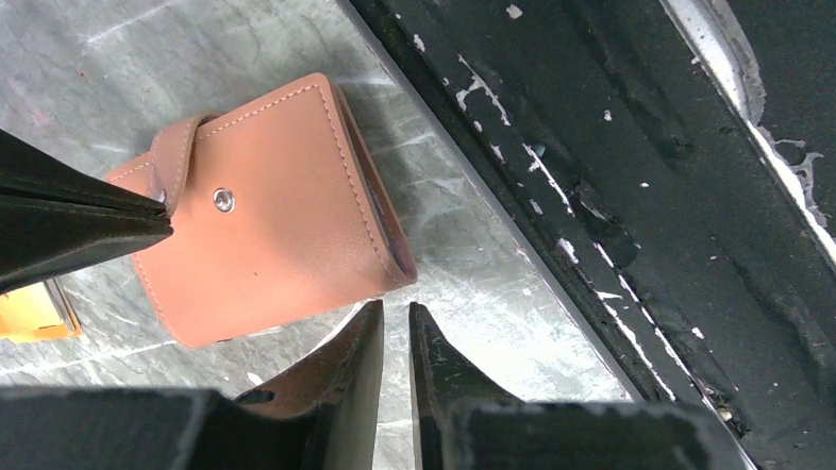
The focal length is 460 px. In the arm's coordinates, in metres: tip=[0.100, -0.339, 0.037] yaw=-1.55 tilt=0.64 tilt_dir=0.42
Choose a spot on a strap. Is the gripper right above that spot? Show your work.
Strap: pixel (172, 143)
Where the gripper would land: (417, 285)
Error right in the image ≈ -0.079 m
Error up in the image ≈ 0.052 m
Image right, in the arm's axes = (cos(yaw), sin(yaw)) = (cos(-1.55), sin(-1.55)) = (0.021, -1.000)
Image up, in the arm's axes = (-sin(yaw), cos(yaw)) = (1.000, 0.021)
Move = error right * image right + error up * image up = -0.079 * (0.021, -1.000) + 0.052 * (1.000, 0.021) = (0.050, 0.080) m
Goal = tip + move = (0.100, -0.339) + (0.050, 0.080) = (0.150, -0.259) m
Distance to move = sqrt(0.050^2 + 0.080^2) = 0.094 m
Lined up (within 0.02 m)? 0.094 >= 0.02, so no
